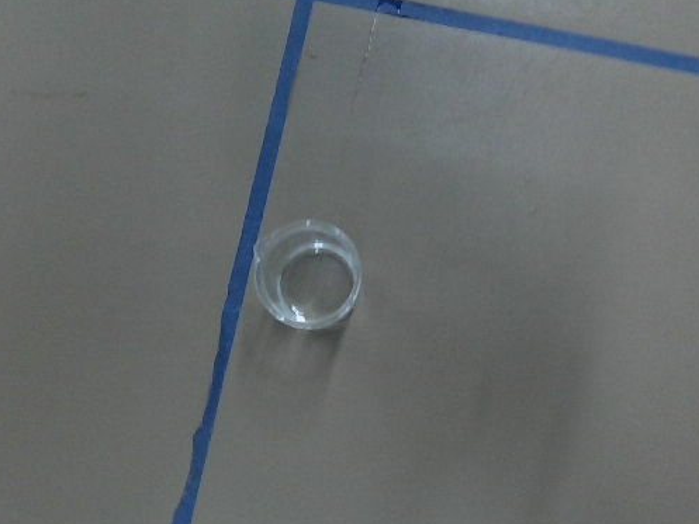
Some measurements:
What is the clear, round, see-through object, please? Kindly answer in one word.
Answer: Cup
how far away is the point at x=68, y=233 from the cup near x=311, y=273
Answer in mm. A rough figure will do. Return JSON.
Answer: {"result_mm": 138}
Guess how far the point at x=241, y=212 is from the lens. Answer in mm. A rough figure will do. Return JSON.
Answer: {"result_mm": 366}
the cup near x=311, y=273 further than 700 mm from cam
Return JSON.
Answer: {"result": false}
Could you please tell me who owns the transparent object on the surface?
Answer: I'm afraid I can't tell who owns it from the photo.
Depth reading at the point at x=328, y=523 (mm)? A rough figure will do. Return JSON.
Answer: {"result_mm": 344}
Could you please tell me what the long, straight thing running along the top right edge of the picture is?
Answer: It looks like a strip of blue tape stuck to the surface.
